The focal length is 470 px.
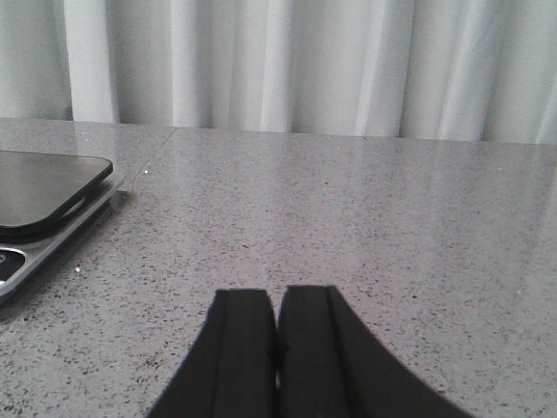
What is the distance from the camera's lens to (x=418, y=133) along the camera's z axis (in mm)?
721

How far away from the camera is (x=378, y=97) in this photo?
686 millimetres

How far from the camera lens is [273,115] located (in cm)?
69.2

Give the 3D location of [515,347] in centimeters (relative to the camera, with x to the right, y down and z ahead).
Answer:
(13.2, 7.7, 27.5)

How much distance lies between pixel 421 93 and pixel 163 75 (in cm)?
37.8

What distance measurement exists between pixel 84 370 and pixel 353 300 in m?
0.161

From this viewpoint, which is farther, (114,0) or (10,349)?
(114,0)

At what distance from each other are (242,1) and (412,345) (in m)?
0.533

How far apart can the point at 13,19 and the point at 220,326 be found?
2.350 feet

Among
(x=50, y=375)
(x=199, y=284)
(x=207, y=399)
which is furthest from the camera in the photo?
(x=199, y=284)

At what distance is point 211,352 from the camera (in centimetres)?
8.4

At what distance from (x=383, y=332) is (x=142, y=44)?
55.9 cm

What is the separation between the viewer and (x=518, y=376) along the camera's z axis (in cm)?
25.4

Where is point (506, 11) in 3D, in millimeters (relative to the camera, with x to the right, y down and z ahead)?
(308, -268, 649)

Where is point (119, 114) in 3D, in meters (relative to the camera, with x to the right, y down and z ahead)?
(-0.234, -0.139, 0.691)

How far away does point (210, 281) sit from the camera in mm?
317

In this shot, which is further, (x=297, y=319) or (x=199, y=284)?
(x=199, y=284)

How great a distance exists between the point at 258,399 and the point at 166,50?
668mm

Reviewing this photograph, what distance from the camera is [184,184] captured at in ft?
1.563

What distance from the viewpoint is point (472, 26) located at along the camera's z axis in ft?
2.120

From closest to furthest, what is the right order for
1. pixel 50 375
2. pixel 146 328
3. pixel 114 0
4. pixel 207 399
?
pixel 207 399
pixel 50 375
pixel 146 328
pixel 114 0

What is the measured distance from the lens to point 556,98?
68.5cm

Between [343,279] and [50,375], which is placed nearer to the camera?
[50,375]
